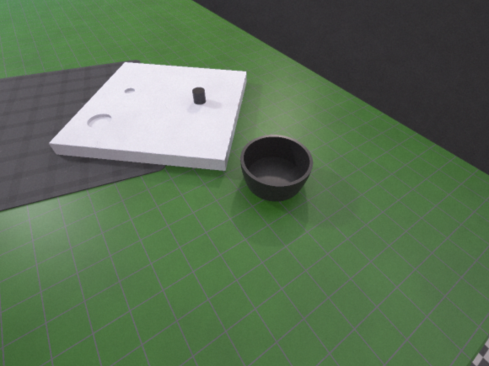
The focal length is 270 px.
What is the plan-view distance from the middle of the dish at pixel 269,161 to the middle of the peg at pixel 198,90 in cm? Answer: 15.1
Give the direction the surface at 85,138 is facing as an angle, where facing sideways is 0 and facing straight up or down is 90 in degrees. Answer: 90
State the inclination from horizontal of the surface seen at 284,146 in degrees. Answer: 82
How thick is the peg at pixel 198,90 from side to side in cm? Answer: 1.6
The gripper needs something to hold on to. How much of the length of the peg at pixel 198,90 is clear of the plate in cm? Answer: 1.7
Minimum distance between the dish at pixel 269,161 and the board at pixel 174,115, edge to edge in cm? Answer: 1.9
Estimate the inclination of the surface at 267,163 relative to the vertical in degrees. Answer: 90
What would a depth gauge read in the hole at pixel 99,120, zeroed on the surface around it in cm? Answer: 0.4
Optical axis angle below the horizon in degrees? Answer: 50
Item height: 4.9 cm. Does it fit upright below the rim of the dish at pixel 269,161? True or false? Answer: False
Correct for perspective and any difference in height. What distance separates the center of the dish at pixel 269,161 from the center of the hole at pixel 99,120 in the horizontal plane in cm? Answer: 22.2
